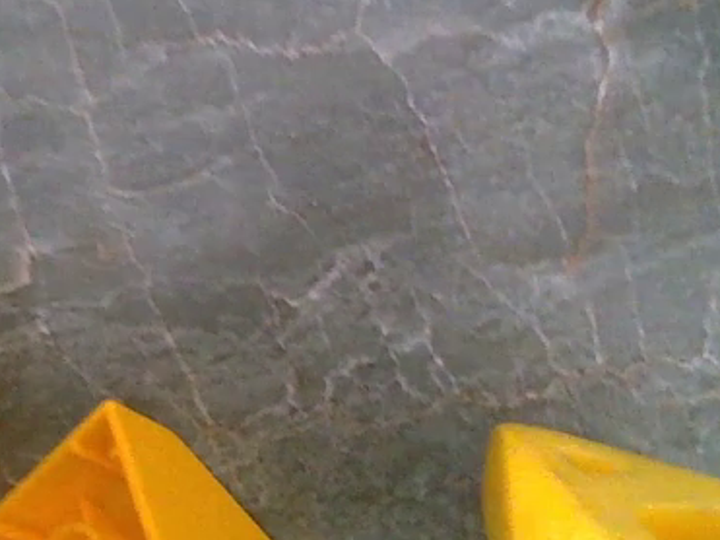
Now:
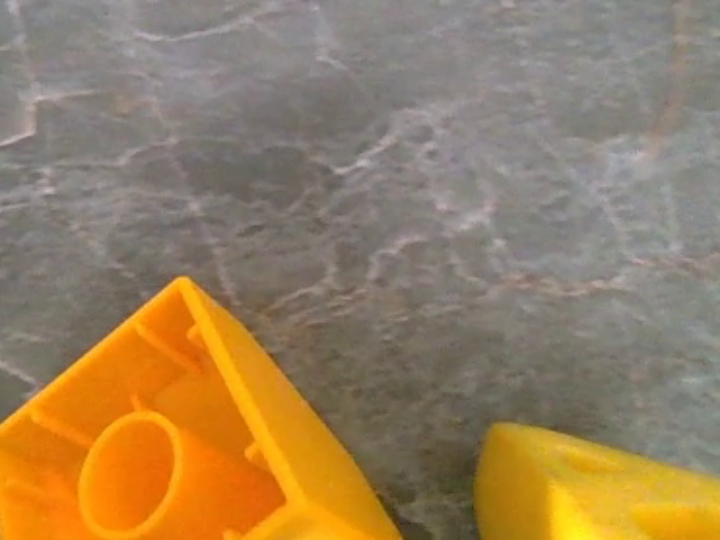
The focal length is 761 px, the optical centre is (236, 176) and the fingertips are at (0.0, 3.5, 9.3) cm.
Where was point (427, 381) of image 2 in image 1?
[382, 487]
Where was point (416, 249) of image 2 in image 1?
[365, 370]
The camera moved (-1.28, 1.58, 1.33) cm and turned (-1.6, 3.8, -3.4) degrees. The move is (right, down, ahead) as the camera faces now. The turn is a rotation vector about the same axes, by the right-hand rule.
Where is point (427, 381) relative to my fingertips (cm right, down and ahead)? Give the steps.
In image 1: (382, 487)
Lens distortion: small
With the camera's turn undone = (382, 487) rotated by (1.6, -3.8, 3.4) degrees = (311, 466)
Disparity in x = 311 - 427 = -116 px
Pixels from centre = 311 - 236 = 75 px
Depth = (focal length * move right - pixels from centre * move ahead) / disparity = (761 * (-1.28) - 75 * 1.33) / (-116) = (-974.08 - 99.75) / (-116) = -1073.83 / (-116) = 9.3 cm
Right of the camera = (x - centre x) * depth / focal length = (427 - 236) * 9.3 / 761 = 2.3 cm
Down from the camera = (y - centre y) * depth / focal length = (381 - 176) * 9.3 / 761 = 2.5 cm
From the fingertips = (right, down, depth) - fingertips = (2.3, 2.5, 9.3) - (0.0, 3.5, 9.3) = (2.3, -1.0, 0.0) cm
Would the fingertips close on that exact spot? maybe
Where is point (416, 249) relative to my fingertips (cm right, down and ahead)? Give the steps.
In image 1: (365, 370)
Lens distortion: small
With the camera's turn undone = (365, 370) rotated by (1.6, -3.8, 3.4) degrees = (302, 352)
Disparity in x = 302 - 416 = -114 px
Pixels from centre = 302 - 236 = 66 px
Depth = (focal length * move right - pixels from centre * move ahead) / disparity = (761 * (-1.28) - 66 * 1.33) / (-114) = (-974.08 - 87.78) / (-114) = -1061.86 / (-114) = 9.3 cm
Right of the camera = (x - centre x) * depth / focal length = (416 - 236) * 9.3 / 761 = 2.2 cm
Down from the camera = (y - centre y) * depth / focal length = (249 - 176) * 9.3 / 761 = 0.9 cm
From the fingertips = (right, down, depth) - fingertips = (2.2, 0.9, 9.3) - (0.0, 3.5, 9.3) = (2.2, -2.6, 0.0) cm
Would the fingertips close on that exact spot? no
